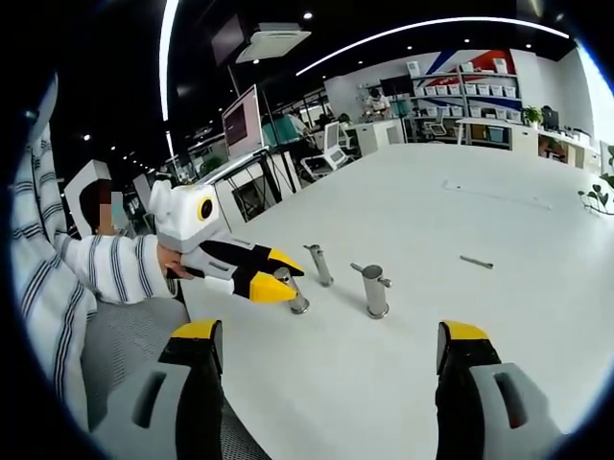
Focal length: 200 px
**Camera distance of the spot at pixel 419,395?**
0.4 ft

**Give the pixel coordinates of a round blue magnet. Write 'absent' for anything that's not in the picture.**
absent

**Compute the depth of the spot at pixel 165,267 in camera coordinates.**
0.7 ft

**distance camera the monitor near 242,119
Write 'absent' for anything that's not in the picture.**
2.2 ft

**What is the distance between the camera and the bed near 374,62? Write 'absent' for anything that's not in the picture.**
absent

